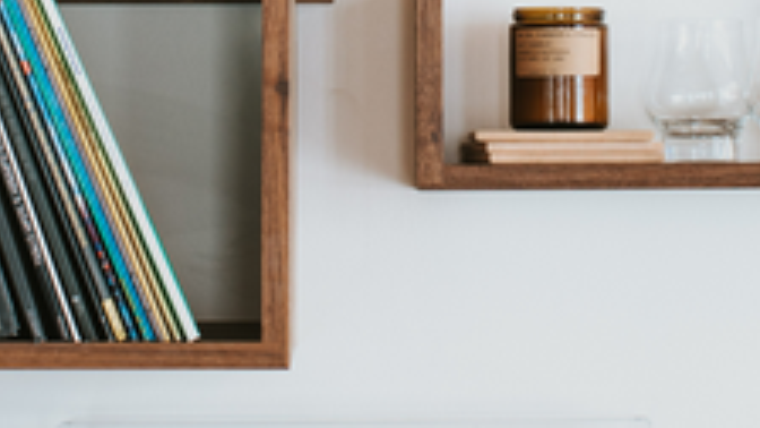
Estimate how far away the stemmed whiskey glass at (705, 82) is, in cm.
147.9
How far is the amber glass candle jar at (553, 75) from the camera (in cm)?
145.3
